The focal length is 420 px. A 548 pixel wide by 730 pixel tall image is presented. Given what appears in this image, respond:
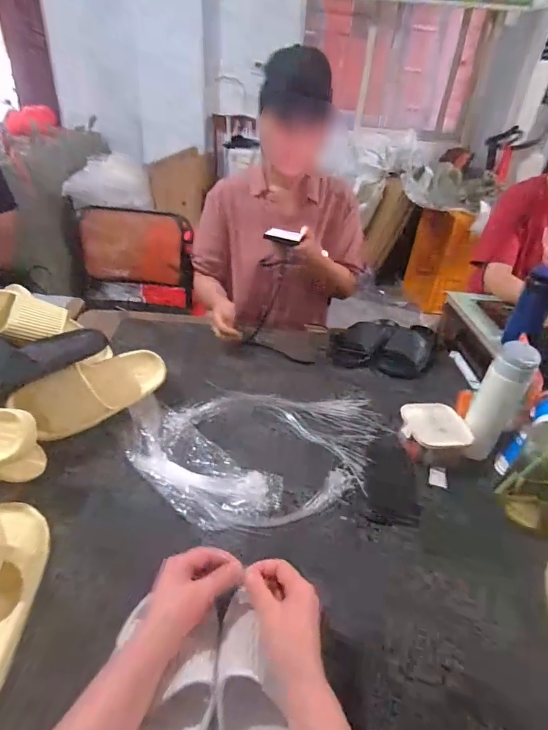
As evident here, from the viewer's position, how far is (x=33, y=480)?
63.6cm

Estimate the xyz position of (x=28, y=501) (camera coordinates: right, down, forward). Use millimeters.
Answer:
(-365, 203, 619)

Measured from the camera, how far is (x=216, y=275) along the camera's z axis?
1149 millimetres

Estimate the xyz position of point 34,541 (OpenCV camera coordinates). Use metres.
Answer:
(-0.299, 0.220, 0.518)

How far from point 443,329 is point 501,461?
18.05 inches

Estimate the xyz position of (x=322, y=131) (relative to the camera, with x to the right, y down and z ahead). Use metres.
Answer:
(0.117, -0.563, 1.002)

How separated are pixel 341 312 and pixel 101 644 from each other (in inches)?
86.24

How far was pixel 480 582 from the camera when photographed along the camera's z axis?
59.5cm

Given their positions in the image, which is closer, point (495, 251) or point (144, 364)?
point (144, 364)

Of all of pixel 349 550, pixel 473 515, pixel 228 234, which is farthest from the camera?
pixel 228 234

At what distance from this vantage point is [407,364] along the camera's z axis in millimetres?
1035

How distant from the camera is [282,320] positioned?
46.38 inches

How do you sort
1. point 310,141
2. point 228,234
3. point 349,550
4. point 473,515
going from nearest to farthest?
1. point 349,550
2. point 473,515
3. point 310,141
4. point 228,234

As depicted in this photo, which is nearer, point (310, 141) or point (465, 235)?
point (310, 141)

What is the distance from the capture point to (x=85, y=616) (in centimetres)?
50.0

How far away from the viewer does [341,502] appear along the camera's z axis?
65.8 cm

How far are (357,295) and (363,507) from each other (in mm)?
2325

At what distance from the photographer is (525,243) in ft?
3.86

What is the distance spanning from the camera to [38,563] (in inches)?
19.95

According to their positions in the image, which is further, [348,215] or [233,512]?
[348,215]

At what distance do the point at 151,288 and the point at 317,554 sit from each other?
6.682 ft

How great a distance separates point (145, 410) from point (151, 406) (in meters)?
0.01

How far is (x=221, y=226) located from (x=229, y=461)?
2.216 feet
